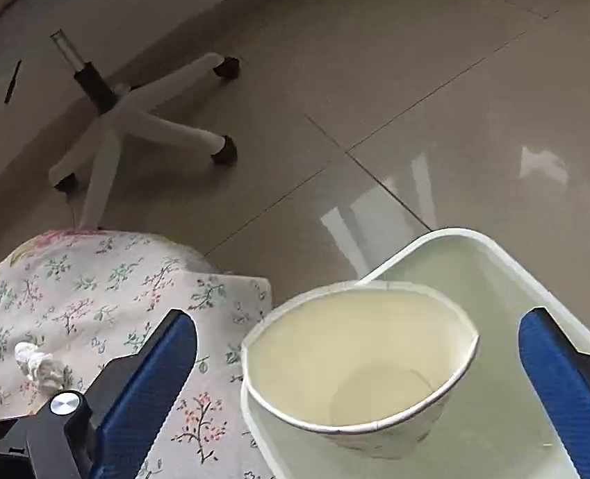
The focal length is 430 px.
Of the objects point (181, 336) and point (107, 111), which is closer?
point (181, 336)

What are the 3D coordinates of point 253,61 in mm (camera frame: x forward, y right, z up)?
(1045, -117, 457)

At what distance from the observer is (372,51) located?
898 millimetres

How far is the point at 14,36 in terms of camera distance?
47.0 centimetres

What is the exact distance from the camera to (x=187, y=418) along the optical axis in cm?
31.0

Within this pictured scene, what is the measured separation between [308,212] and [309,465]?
0.480m

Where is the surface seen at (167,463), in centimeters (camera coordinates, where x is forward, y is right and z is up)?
(29.5, -10.5, -17.6)

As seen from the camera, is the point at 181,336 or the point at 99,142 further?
the point at 99,142

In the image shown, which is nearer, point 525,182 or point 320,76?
point 525,182

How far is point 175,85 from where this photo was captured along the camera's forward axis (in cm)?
94.0

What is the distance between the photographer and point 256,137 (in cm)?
87.3

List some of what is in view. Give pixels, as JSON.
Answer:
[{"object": "white paper cup", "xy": [361, 364]}]

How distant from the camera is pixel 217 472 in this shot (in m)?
0.279

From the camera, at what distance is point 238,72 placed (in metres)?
1.042

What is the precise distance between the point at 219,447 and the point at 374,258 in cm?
40.4

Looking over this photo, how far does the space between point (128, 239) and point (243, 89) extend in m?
0.598

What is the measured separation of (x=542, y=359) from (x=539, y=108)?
2.380 ft

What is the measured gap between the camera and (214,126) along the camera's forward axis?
0.948 metres
